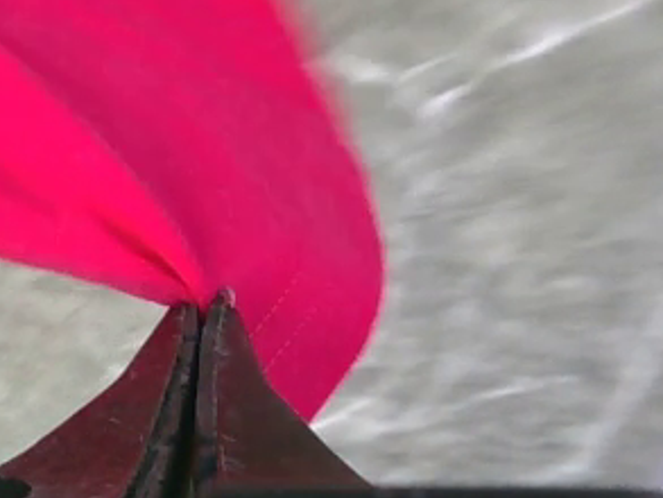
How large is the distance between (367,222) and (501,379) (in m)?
0.098

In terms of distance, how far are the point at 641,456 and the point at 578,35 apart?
0.200 m

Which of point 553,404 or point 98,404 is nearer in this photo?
point 98,404

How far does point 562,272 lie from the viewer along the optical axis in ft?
1.241

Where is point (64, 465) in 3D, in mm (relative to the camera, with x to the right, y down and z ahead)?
(-25, 20, 81)

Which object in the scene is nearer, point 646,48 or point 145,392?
point 145,392

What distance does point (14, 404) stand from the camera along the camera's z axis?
34.0cm

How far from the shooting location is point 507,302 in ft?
1.238

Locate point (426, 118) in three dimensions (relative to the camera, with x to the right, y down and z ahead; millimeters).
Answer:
(35, -49, 339)

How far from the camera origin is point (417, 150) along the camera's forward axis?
342 millimetres

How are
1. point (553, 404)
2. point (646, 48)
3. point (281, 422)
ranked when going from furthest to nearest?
1. point (553, 404)
2. point (646, 48)
3. point (281, 422)

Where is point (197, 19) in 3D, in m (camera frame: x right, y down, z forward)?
(-0.045, -0.076, 0.291)

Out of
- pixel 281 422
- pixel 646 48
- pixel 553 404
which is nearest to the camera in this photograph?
pixel 281 422

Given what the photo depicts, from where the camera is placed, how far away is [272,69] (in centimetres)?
30.8

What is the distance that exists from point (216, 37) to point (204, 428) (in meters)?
0.221

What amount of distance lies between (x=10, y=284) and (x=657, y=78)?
10.23 inches

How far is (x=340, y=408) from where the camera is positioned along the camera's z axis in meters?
0.376

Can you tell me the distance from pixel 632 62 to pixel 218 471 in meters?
0.311

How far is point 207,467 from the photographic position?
8.3 cm

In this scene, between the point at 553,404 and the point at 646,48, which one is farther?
the point at 553,404

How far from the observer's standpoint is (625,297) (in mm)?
390

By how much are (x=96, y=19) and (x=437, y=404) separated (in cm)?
21.6

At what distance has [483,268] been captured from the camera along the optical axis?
36.8cm
